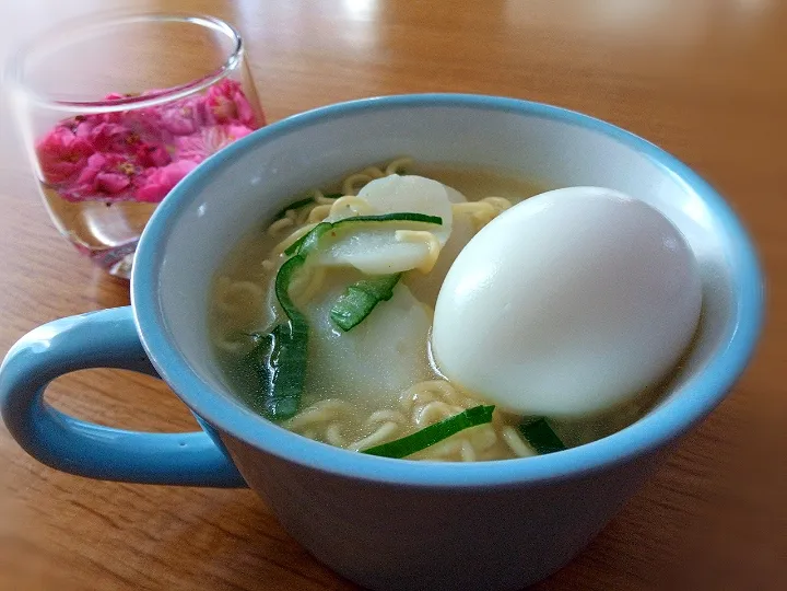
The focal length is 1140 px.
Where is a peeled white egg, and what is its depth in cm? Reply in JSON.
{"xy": [567, 303], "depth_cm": 23.3}
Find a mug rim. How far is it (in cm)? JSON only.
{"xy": [450, 474], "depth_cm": 19.5}
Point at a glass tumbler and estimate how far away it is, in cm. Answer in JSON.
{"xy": [127, 118], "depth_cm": 32.0}
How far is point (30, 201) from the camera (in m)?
0.363
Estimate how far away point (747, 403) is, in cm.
27.6
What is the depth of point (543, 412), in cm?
23.9
